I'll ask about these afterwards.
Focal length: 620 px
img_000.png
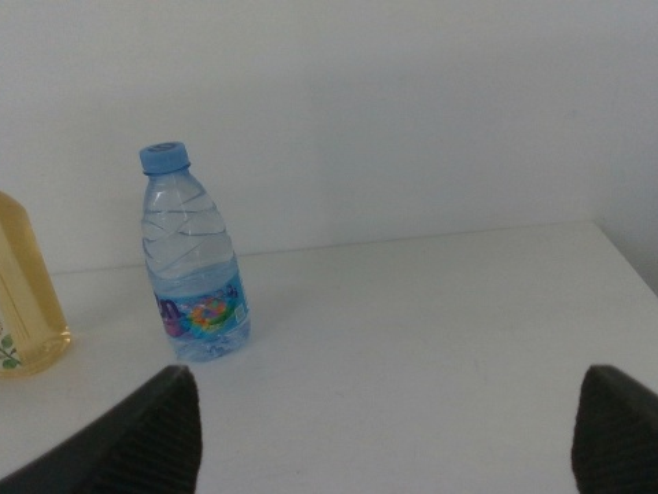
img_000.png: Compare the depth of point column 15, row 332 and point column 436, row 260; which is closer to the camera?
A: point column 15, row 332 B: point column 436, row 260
A
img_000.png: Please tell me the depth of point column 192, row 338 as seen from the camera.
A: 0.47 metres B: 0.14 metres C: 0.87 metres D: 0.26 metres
A
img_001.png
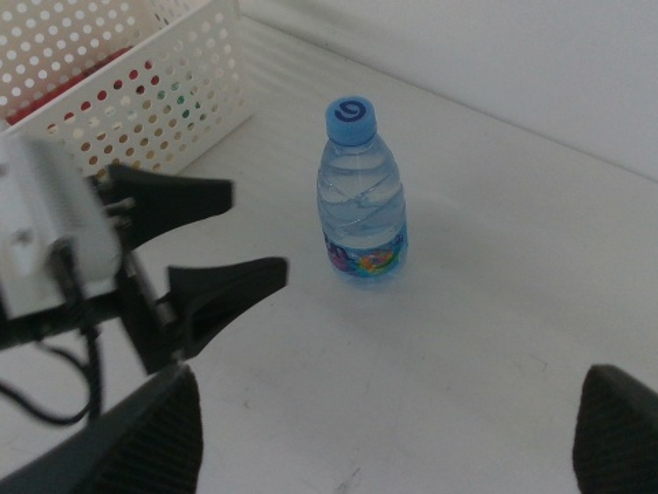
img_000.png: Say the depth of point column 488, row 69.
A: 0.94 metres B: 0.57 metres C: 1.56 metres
B
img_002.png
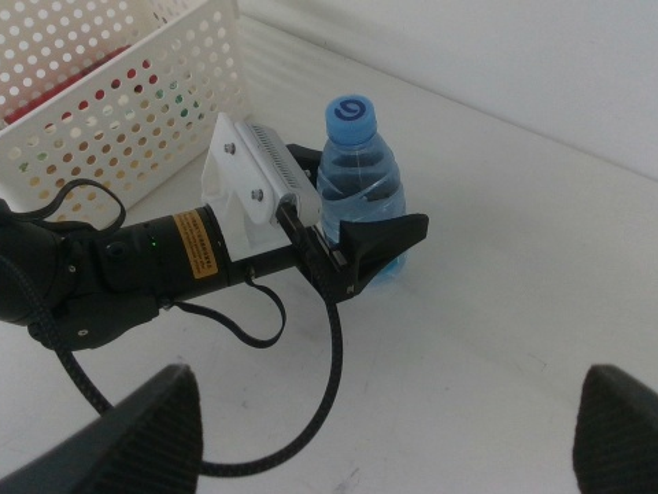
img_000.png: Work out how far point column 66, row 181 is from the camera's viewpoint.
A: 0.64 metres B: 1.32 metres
A
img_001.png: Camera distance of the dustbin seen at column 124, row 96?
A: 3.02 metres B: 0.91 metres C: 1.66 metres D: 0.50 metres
D
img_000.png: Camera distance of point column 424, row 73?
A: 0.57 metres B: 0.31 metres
A
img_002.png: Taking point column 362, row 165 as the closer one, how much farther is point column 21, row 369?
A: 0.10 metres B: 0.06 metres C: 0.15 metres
A
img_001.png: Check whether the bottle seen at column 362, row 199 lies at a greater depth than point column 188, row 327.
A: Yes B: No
A
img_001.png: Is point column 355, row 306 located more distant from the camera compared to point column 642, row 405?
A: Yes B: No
A
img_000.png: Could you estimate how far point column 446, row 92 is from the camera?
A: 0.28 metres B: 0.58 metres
B
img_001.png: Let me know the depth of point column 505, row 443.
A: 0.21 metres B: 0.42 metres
B
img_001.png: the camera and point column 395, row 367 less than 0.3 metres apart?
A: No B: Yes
A
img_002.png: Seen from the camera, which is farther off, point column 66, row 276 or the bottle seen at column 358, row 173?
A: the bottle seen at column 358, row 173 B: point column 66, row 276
A
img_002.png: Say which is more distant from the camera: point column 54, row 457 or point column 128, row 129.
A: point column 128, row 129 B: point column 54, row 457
A
